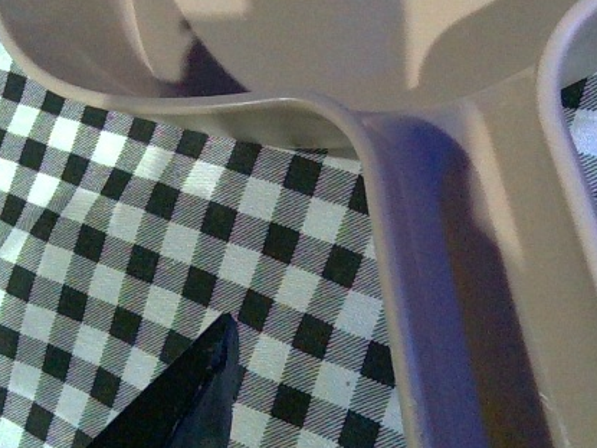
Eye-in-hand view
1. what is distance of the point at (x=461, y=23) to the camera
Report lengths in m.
0.156 metres, roughly.
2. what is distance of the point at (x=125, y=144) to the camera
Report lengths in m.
0.186 metres, roughly.
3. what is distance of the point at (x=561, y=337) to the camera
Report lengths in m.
0.077 metres, roughly.
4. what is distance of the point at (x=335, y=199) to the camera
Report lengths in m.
0.156 metres, roughly.
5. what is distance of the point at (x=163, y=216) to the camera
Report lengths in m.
0.175 metres, roughly.
